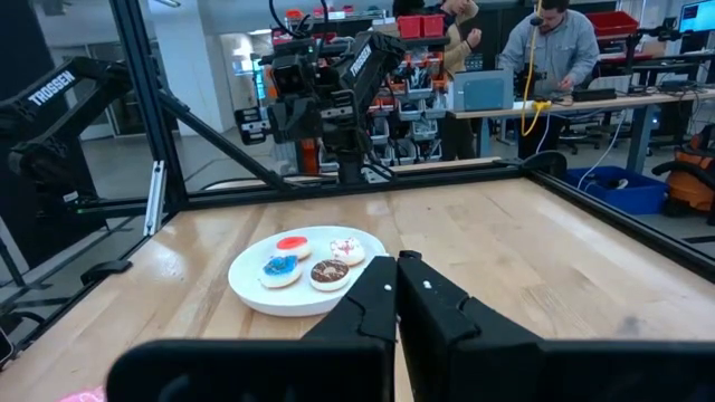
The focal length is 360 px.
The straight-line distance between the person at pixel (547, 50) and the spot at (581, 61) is 21.5 cm.
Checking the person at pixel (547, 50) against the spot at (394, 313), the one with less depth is the spot at (394, 313).
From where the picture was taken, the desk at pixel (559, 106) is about 220.5 cm away.
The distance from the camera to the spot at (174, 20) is 456.4 cm.
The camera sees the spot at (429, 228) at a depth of 56.8 cm.
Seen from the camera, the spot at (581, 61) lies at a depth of 219.1 cm.
